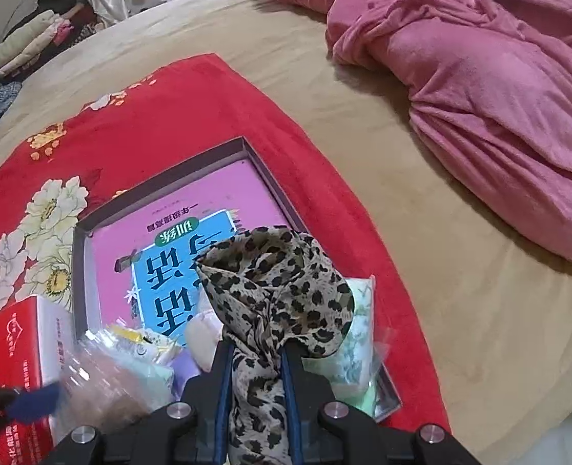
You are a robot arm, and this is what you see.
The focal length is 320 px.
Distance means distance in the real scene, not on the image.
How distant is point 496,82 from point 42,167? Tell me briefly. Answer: It comes to 692 mm.
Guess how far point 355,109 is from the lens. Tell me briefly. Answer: Around 404 mm.
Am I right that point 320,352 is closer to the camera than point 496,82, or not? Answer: Yes
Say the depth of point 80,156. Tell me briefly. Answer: That's 440 mm.
